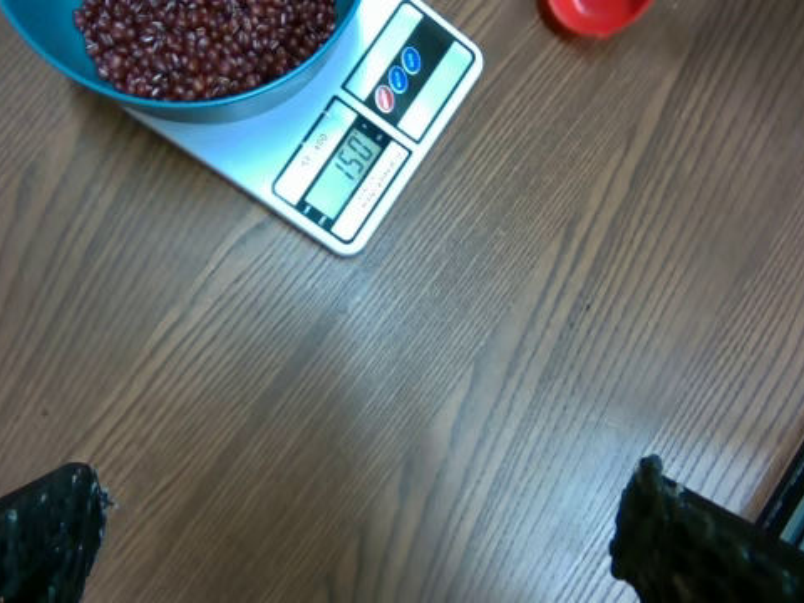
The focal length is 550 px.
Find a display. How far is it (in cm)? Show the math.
Position in the image: (350, 164)
Edge pixels: (319, 209), (368, 137)
Apparent size = √((368 - 319)² + (209 - 137)²) = 87 px
True size ≈ 5.1 cm
Distance from the camera = focal length × true size / apparent size = 550 × 5.1 / 87 = 32.2 cm
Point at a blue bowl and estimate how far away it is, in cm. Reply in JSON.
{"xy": [62, 41], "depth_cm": 25.5}
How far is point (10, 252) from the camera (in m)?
0.312
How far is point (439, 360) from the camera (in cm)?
33.0
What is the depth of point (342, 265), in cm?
32.8
